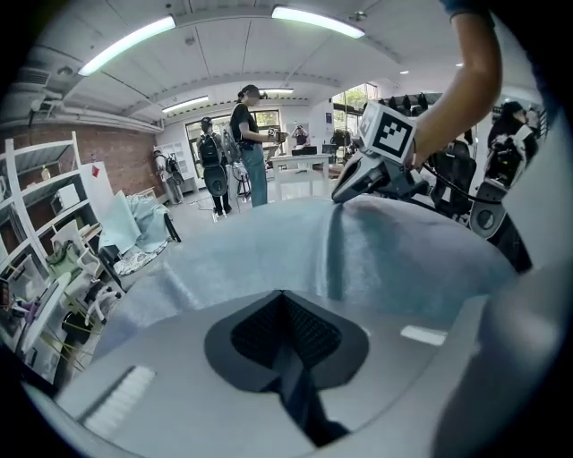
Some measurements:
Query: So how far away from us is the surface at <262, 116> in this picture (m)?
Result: 4.34 m
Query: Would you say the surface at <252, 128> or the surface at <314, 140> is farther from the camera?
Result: the surface at <314, 140>
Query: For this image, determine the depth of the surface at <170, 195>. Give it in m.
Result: 3.42 m
